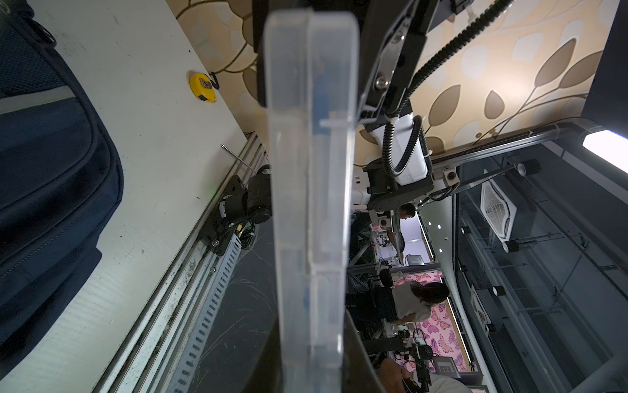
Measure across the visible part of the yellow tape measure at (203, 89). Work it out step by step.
Actual span ~ 6.4 cm
Opposite edges: (203, 73), (204, 100)
Span in pixels = sqrt((204 - 203)**2 + (100 - 73)**2) = 27 px
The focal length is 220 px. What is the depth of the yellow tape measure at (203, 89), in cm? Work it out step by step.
Depth = focal length * actual span / span in pixels = 220 * 6.4 / 27 = 52.1 cm
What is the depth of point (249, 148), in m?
0.672
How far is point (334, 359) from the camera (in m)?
0.067
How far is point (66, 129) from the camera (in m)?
0.186
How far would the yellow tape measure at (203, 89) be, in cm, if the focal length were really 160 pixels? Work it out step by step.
Depth = focal length * actual span / span in pixels = 160 * 6.4 / 27 = 37.9 cm
